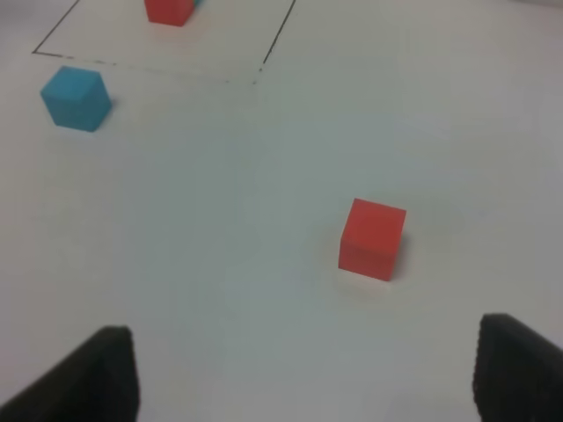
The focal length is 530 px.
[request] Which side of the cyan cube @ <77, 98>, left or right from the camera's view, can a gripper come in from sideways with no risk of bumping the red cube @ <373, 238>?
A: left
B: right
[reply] A
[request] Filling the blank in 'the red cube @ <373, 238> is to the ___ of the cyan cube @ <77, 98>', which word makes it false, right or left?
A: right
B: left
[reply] B
